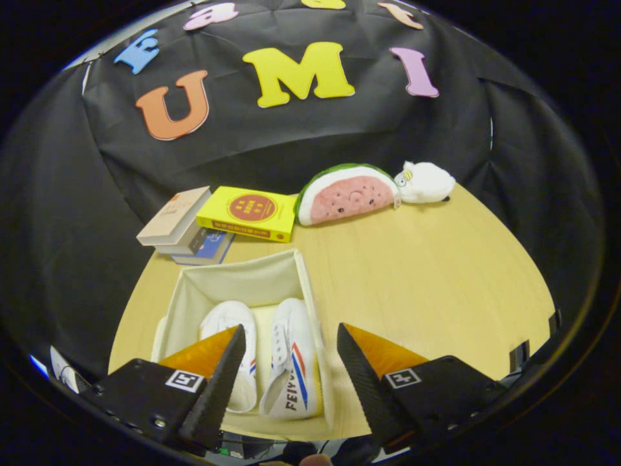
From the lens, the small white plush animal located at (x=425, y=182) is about 524 millimetres away.
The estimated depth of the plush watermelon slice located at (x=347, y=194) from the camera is 525 millimetres.
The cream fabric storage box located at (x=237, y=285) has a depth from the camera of 297 millimetres.
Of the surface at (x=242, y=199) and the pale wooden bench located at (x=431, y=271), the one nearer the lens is the pale wooden bench located at (x=431, y=271).
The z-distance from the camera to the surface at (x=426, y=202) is 564 millimetres.
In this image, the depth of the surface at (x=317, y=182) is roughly 524 millimetres.
